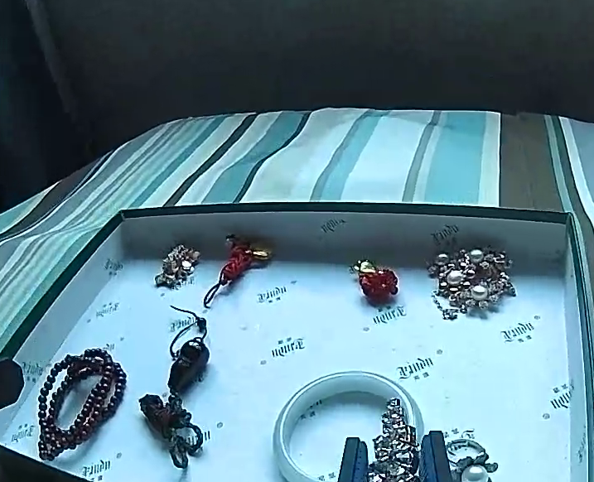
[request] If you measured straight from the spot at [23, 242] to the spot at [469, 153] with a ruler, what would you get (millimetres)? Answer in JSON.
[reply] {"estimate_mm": 453}
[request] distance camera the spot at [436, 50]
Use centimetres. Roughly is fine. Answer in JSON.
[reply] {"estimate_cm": 72}
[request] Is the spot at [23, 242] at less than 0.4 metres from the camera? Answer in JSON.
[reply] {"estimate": false}
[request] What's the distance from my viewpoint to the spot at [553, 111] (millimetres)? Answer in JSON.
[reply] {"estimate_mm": 704}
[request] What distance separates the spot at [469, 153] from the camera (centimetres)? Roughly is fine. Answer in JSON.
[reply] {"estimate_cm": 44}
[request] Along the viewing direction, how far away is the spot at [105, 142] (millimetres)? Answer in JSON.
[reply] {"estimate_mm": 1053}
